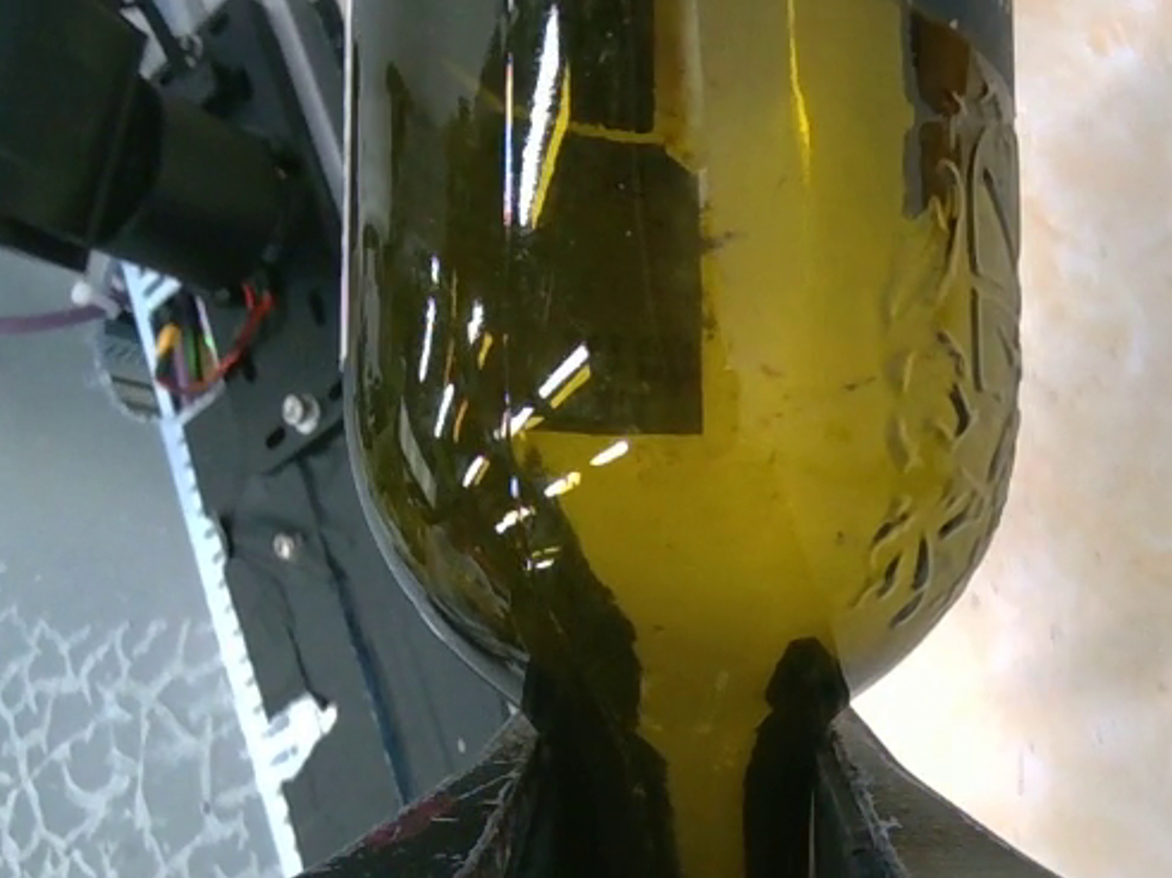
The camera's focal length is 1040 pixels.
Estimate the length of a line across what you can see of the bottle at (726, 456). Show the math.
Physical size ≈ 7.1 cm
Endpoints: (354, 456), (1010, 456)
Size in pixels = 1010 - 354 = 656 px
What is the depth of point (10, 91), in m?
0.286
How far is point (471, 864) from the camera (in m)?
0.081
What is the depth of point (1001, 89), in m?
0.110
